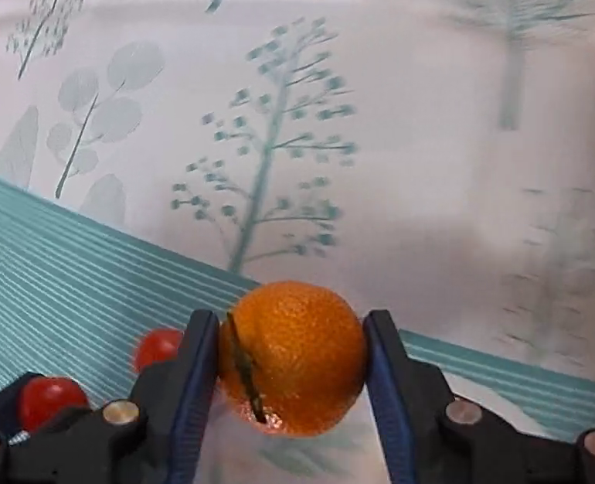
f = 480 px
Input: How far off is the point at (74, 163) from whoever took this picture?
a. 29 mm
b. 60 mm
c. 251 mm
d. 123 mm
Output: c
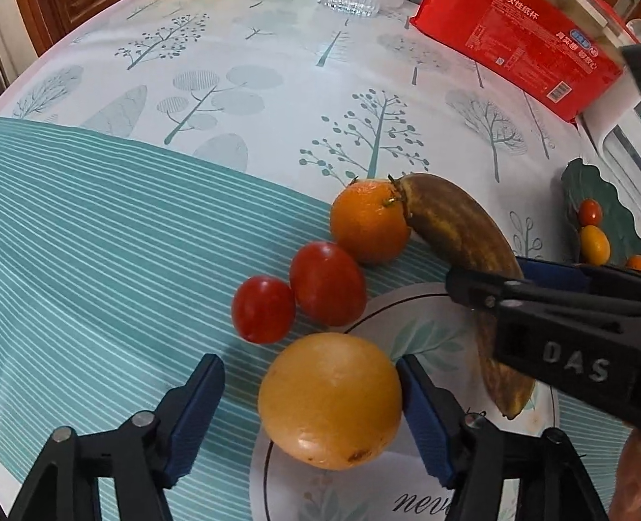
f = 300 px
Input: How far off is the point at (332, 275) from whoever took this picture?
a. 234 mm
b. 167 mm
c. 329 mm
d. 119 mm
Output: d
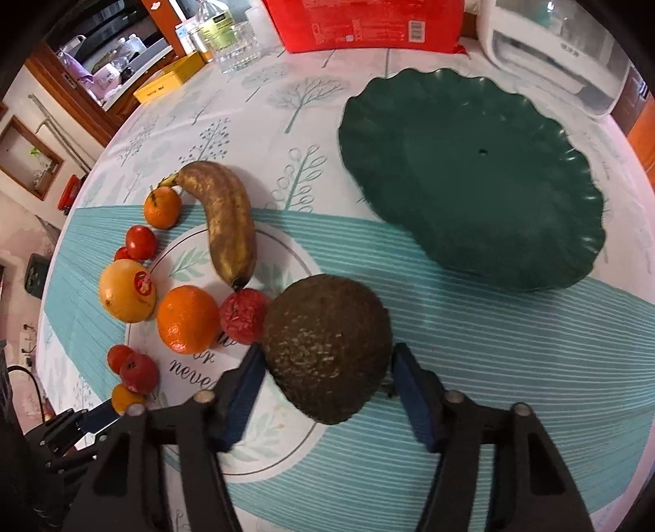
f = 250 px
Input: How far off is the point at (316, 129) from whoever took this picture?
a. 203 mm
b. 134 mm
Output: a
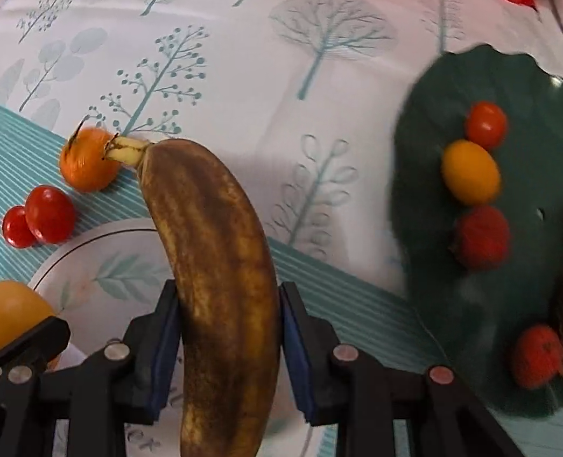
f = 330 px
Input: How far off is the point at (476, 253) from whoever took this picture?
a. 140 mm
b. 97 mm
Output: a
